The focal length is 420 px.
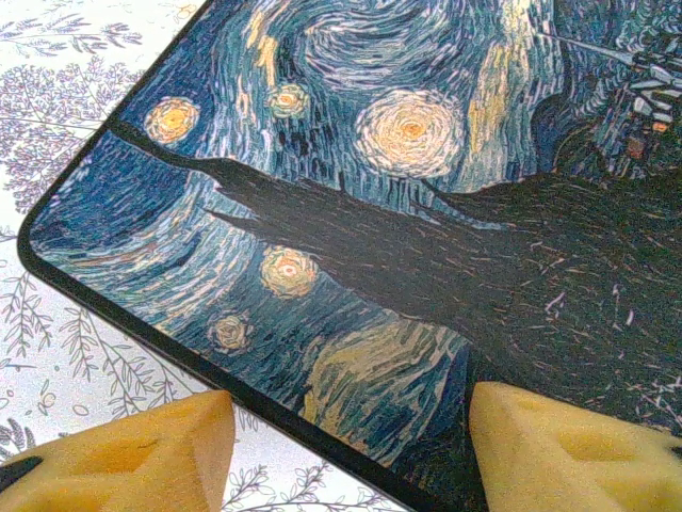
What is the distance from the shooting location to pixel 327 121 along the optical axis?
123 mm

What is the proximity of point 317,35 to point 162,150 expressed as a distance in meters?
0.062

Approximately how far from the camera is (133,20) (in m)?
0.264

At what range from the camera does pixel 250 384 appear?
0.099 metres

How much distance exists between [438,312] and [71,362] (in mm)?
180

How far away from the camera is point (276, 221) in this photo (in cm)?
11.3

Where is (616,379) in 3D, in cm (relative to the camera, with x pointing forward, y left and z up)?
(9.3, -6.2, -2.8)

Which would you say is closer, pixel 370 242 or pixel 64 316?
pixel 370 242

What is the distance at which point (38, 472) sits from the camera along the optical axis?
0.062 metres

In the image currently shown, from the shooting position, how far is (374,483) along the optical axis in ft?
0.299

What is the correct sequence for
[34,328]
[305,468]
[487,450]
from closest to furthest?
[487,450]
[305,468]
[34,328]

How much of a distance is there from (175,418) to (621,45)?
15.5cm

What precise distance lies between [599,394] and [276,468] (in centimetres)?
12.9

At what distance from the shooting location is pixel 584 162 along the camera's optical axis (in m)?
0.112

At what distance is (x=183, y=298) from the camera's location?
108 mm

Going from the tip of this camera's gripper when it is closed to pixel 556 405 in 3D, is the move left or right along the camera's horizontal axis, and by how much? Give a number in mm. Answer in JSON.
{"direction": "right", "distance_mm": 39}

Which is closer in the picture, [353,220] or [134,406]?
[353,220]

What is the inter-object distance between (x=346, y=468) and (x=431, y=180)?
75 millimetres

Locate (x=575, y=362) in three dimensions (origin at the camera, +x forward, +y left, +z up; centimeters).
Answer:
(9.5, -5.4, -2.4)

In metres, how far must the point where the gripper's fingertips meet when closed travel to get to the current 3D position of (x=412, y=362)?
0.018

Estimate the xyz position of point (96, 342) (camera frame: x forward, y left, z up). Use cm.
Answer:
(19.5, 11.8, -4.1)

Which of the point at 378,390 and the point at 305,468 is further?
the point at 305,468

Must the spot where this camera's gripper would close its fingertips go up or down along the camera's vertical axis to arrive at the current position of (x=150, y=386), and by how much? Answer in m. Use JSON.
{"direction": "down", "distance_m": 0.024}

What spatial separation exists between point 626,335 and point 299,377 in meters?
0.077

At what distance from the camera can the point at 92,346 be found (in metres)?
0.195

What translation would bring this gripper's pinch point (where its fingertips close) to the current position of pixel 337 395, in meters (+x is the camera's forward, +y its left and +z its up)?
(0.003, 0.004, 0.002)

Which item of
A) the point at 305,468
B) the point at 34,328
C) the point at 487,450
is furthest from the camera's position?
the point at 34,328
